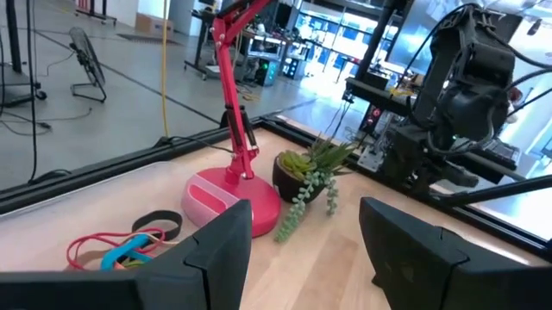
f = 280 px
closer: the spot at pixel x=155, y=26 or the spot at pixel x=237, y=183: The spot at pixel x=237, y=183
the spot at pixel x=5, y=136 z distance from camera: 1.7 m
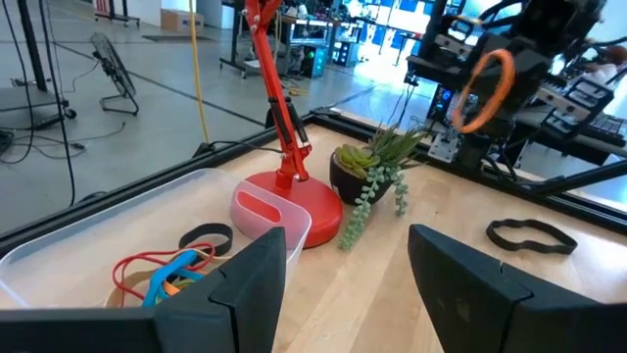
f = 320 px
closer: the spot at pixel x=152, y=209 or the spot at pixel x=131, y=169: The spot at pixel x=152, y=209
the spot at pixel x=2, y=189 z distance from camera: 1.6 m
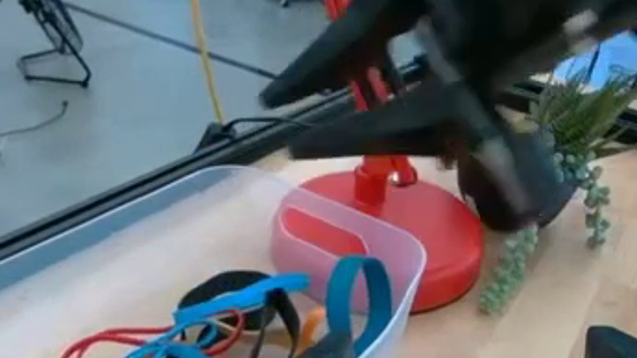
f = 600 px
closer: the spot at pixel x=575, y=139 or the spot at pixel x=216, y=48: The spot at pixel x=575, y=139
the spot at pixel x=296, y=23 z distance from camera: 4.2 m
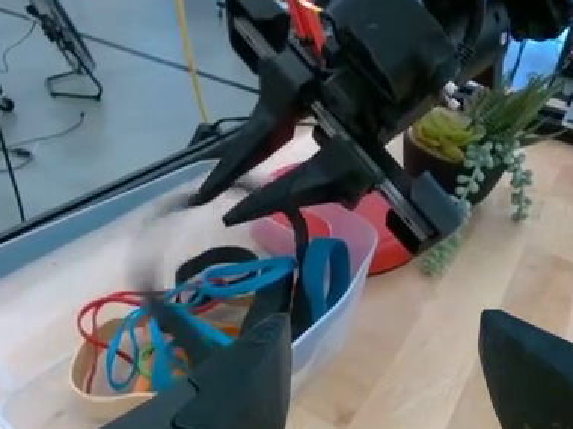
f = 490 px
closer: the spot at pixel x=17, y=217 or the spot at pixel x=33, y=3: The spot at pixel x=17, y=217
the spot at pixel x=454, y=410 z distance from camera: 0.3 m
